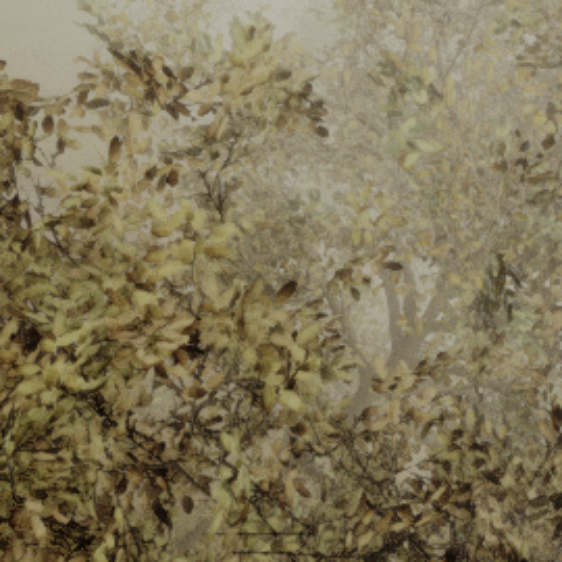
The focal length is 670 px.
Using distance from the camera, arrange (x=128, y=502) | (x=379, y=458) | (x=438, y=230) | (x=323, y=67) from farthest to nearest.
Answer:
(x=438, y=230) > (x=323, y=67) > (x=379, y=458) > (x=128, y=502)

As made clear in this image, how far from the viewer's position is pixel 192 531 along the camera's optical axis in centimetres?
993

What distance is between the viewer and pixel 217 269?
461 cm

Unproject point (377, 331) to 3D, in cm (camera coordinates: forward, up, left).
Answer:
(1154, -83, -174)

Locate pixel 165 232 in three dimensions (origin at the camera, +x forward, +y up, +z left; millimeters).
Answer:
(3328, 255, 507)

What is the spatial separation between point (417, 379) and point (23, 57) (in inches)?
767

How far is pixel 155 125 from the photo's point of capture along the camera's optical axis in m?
21.8

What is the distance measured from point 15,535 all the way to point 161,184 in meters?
1.98

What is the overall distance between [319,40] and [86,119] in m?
7.09

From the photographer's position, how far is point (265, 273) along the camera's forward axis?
6.88 meters

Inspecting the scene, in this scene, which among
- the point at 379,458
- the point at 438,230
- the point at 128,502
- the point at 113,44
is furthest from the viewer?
the point at 438,230

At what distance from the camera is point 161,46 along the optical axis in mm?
6596

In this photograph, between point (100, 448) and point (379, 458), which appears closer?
point (100, 448)

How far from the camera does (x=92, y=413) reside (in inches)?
153

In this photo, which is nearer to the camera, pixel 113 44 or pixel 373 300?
pixel 113 44

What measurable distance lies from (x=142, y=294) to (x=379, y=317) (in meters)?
22.3

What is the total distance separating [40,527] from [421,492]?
210 centimetres

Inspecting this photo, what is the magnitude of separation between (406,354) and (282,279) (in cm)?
267

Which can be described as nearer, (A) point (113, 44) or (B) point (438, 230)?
(A) point (113, 44)

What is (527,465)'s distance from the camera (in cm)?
543

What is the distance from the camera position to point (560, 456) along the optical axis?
319 cm

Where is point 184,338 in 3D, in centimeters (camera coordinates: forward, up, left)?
(306, -22, 38)

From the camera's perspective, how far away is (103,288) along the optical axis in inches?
137
